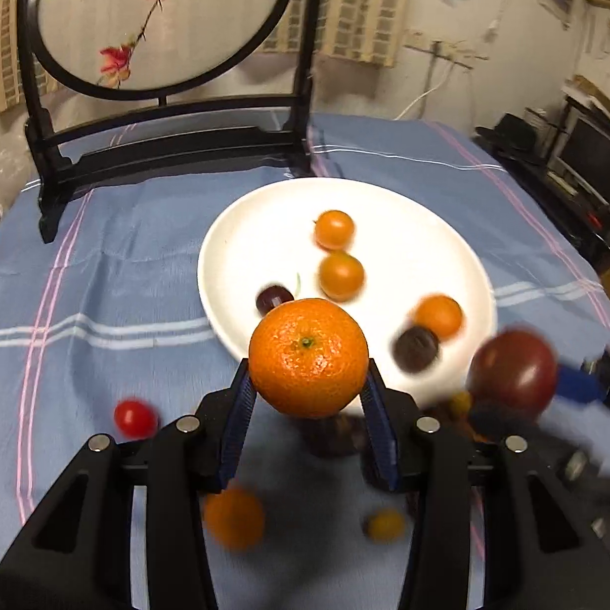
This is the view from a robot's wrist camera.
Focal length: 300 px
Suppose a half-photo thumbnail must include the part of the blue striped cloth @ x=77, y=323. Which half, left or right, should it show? Left.
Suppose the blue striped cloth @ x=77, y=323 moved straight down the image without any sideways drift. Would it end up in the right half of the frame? No.
